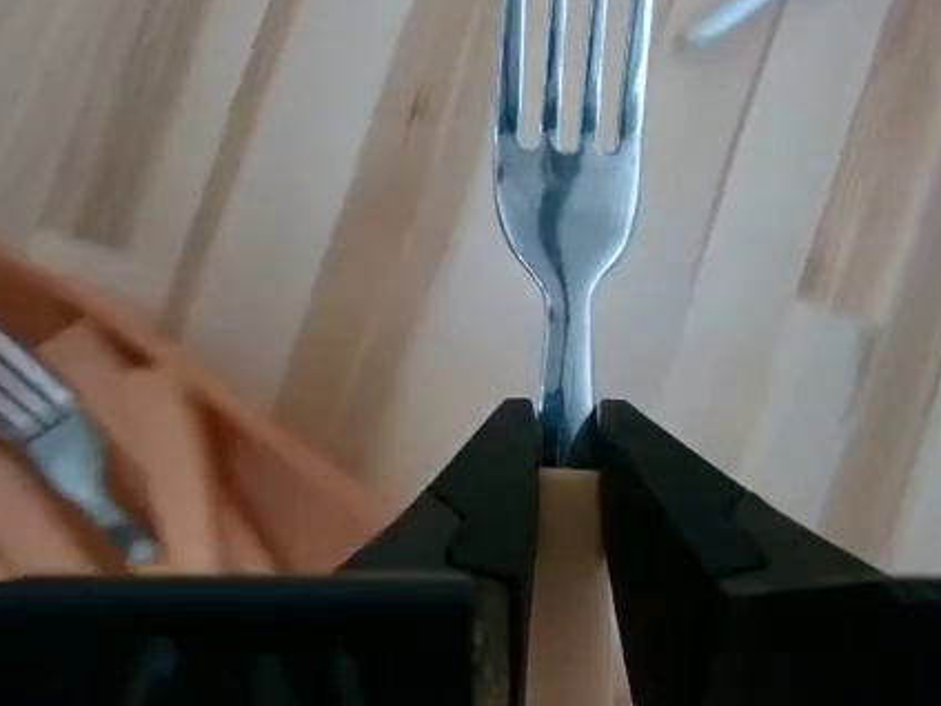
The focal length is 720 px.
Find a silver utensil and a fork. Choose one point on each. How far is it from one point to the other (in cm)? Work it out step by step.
Silver utensil: at (706, 29), depth ≈ 27.3 cm
Fork: at (564, 192), depth ≈ 11.0 cm
Gap in the image plane ≈ 11.3 cm
Depth gap = 27.3 − 11.0 = 16.3 cm
Distance = √(gap in the image plane² + depth gap²) = √(11.3² + 16.3²) = 19.8 cm
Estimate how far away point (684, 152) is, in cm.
27.4
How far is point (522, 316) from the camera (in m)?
0.263
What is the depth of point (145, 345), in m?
0.228
